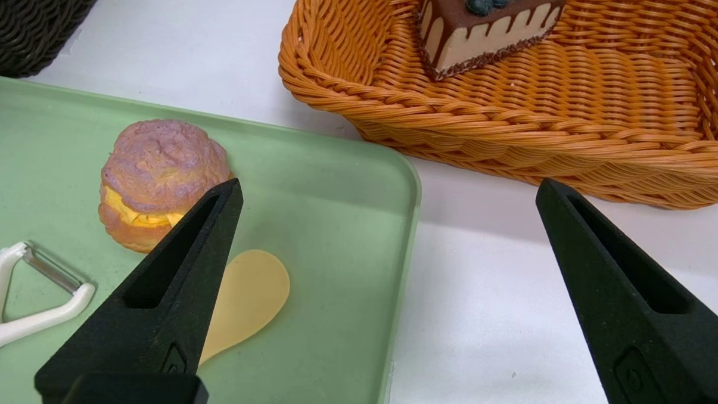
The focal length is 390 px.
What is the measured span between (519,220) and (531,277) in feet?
0.13

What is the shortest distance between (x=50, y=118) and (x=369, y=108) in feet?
0.87

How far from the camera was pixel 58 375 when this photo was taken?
59mm

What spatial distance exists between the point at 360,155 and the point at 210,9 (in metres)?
0.22

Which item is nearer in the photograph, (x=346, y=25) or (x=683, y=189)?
(x=683, y=189)

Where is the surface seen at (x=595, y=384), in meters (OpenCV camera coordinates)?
(0.125, 0.096, 0.203)

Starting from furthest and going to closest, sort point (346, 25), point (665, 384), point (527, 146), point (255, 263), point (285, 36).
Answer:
point (346, 25) → point (255, 263) → point (285, 36) → point (527, 146) → point (665, 384)

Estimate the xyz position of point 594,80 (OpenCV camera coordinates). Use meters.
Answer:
(0.169, -0.087, 0.279)

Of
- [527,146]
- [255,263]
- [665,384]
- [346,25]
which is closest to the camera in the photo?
[665,384]

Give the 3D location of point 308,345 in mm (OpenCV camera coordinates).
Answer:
(-28, 79, 212)

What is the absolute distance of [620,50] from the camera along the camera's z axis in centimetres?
29.2

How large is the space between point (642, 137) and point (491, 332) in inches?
4.80

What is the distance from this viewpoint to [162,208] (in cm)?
20.0

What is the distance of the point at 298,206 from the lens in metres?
0.25

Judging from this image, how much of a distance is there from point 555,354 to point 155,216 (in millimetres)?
229

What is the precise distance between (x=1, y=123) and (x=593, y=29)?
44.8cm

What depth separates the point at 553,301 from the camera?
0.734 feet

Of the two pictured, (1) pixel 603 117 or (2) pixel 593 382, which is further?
(1) pixel 603 117

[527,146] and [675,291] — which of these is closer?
[675,291]

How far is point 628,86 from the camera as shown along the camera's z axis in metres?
0.28

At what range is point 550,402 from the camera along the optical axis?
0.652ft

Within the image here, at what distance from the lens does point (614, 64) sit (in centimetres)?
28.4

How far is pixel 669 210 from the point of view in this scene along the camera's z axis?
0.824 ft
